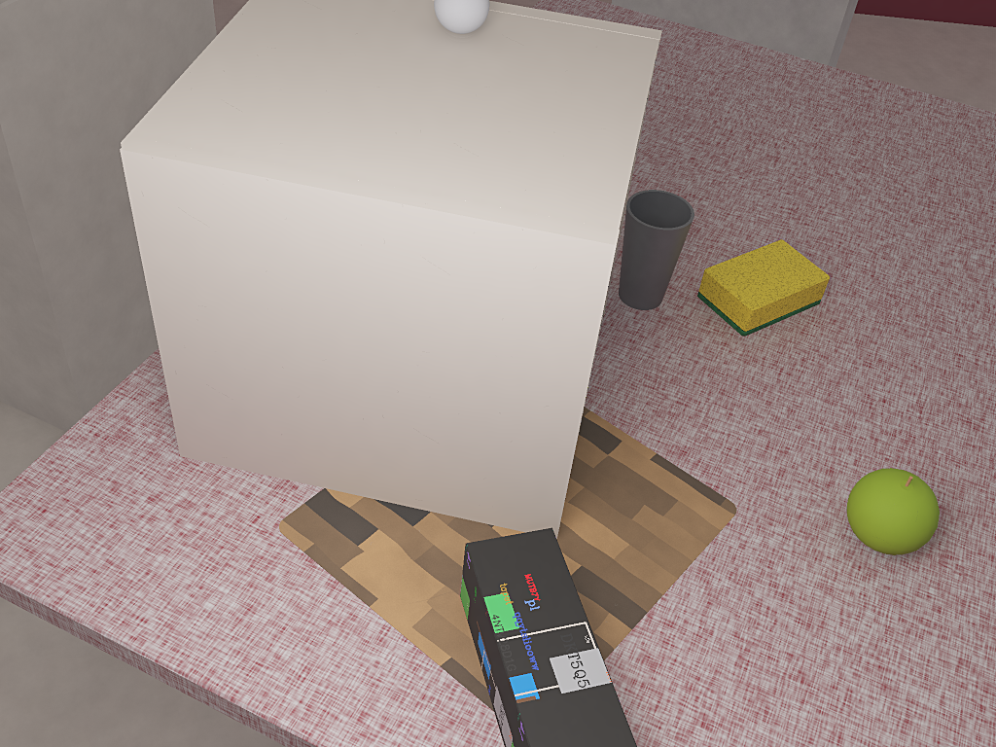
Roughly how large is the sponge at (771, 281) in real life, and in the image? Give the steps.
True size: about 11.7 cm
Edge pixels: (711, 308), (813, 264)
Size in pixels = sqrt((813 - 711)^2 + (308 - 264)^2) = 111 px
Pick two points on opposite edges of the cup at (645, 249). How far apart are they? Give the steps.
True size: about 11.7 cm
Edge pixels: (625, 303), (667, 192)
Size in pixels = sqrt((667 - 625)^2 + (303 - 192)^2) = 119 px
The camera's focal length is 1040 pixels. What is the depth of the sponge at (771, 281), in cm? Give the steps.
Distance = focal length * true size / size in pixels = 1040 * 11.7 / 111 = 109.6 cm
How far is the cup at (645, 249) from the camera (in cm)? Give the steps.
Distance = focal length * true size / size in pixels = 1040 * 11.7 / 119 = 102.3 cm
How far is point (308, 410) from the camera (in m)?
0.80
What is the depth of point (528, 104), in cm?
74.5
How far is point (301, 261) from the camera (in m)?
0.69
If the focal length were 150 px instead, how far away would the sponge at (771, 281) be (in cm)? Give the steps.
Distance = focal length * true size / size in pixels = 150 * 11.7 / 111 = 15.8 cm
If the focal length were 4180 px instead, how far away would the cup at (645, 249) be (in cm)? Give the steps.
Distance = focal length * true size / size in pixels = 4180 * 11.7 / 119 = 411.0 cm
